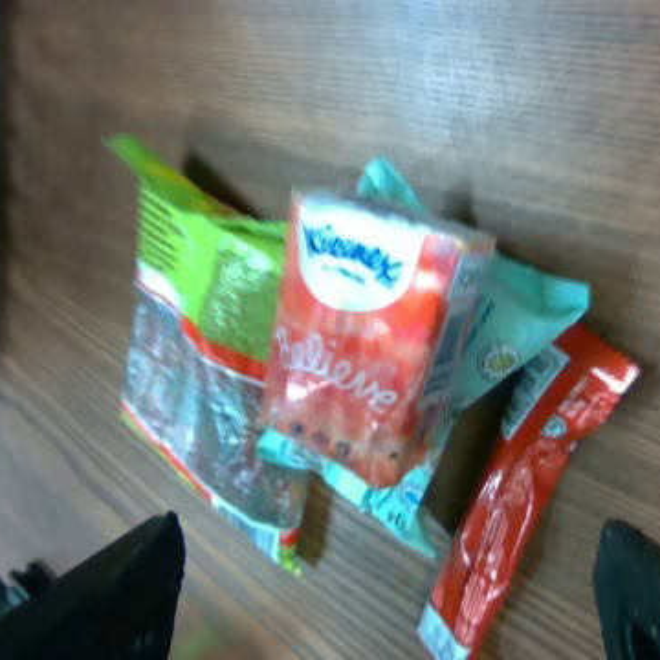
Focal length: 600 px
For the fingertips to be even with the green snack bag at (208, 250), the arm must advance 0.160 m.
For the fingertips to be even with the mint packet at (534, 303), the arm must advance 0.089 m.
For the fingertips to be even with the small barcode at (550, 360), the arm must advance 0.092 m.
